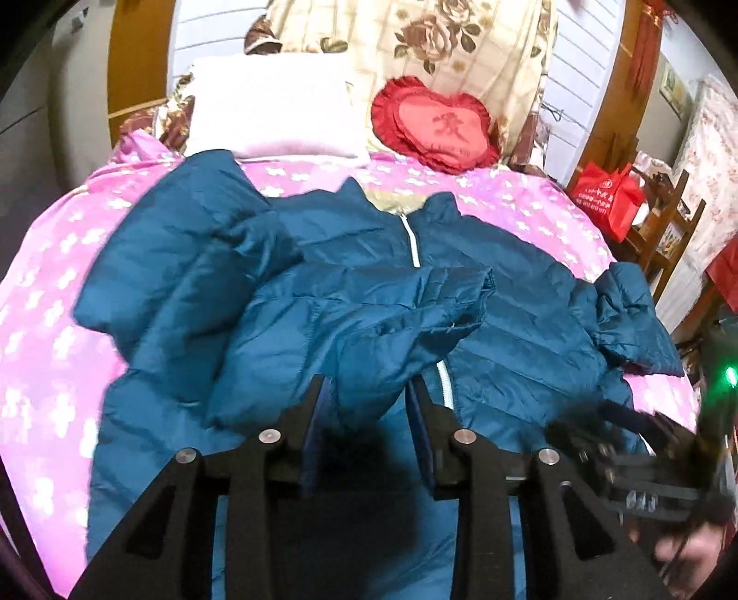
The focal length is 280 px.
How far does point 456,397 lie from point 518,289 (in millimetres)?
190

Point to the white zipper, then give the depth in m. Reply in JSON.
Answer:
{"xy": [413, 240], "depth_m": 0.344}

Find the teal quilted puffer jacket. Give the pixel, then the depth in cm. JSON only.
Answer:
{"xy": [507, 295], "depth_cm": 31.2}

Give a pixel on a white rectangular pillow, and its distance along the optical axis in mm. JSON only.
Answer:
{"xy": [276, 116], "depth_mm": 483}

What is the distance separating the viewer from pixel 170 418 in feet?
0.487

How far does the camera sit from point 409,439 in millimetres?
176

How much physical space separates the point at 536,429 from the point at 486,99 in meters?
1.053

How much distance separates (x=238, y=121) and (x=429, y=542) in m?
0.702

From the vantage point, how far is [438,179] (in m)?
0.697

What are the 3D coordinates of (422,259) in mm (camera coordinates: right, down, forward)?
(62, -59, 326)

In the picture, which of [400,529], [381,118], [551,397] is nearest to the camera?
[400,529]

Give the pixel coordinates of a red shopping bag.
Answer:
(609, 193)

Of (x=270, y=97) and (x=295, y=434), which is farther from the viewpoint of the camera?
(x=270, y=97)

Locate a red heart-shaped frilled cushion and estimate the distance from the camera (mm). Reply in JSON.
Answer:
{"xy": [438, 124], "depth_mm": 725}

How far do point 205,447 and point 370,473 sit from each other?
10.8cm

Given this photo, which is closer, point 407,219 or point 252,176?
point 407,219

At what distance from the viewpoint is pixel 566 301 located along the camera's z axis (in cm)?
32.2

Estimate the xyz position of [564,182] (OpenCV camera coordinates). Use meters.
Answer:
(0.938, -0.609, 1.024)

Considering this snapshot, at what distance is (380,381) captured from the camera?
11.9cm

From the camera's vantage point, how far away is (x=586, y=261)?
19.83 inches

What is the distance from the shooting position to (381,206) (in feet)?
1.326

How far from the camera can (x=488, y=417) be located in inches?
7.83
